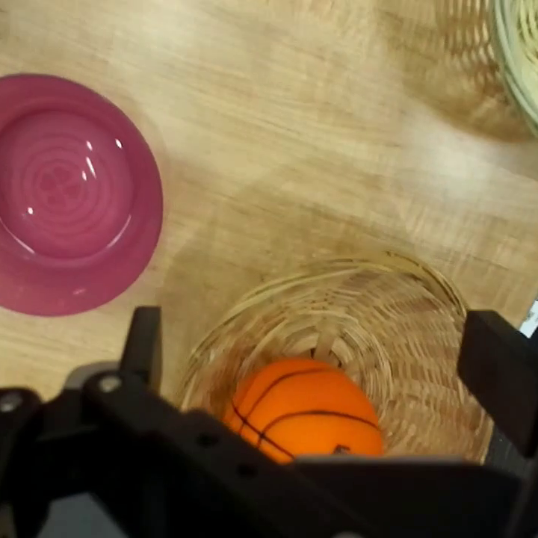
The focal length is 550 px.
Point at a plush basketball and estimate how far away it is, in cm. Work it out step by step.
Location: (302, 412)
Endpoints: (224, 415), (371, 404)
Span in pixels = sqrt((371 - 224)^2 + (415 - 404)^2) = 147 px
Physical span ≈ 8.1 cm
Depth = focal length * physical span / span in pixels = 550 * 8.1 / 147 = 30.3 cm
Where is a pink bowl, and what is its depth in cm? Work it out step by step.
Location: (39, 178)
Endpoints: (39, 75), (39, 314)
Span in pixels = 314 - 75 = 239 px
Physical span ≈ 12.9 cm
Depth = focal length * physical span / span in pixels = 550 * 12.9 / 239 = 29.7 cm
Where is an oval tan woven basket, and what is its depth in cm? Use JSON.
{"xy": [365, 314], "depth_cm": 32.8}
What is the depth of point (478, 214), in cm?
32.7
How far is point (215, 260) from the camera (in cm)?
33.2
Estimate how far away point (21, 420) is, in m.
0.099
